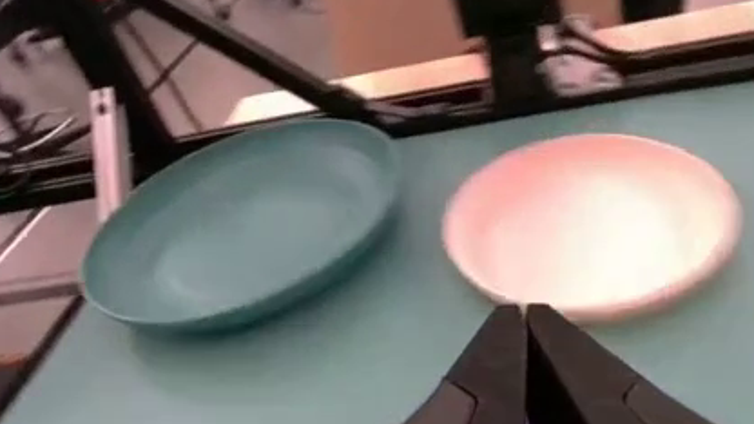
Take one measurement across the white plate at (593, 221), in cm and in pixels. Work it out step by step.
Real size ≈ 19.3 cm
Opposite edges: (443, 228), (742, 228)
Apparent size = 742 − 443 = 299 px
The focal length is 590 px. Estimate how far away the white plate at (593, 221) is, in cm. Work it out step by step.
Depth = focal length × real size ÷ apparent size = 590 × 19.3 ÷ 299 = 38.1 cm
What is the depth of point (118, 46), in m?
0.523
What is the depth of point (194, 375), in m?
0.373
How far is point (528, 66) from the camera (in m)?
0.518
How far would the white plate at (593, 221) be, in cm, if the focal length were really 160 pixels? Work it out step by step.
Depth = focal length × real size ÷ apparent size = 160 × 19.3 ÷ 299 = 10.3 cm
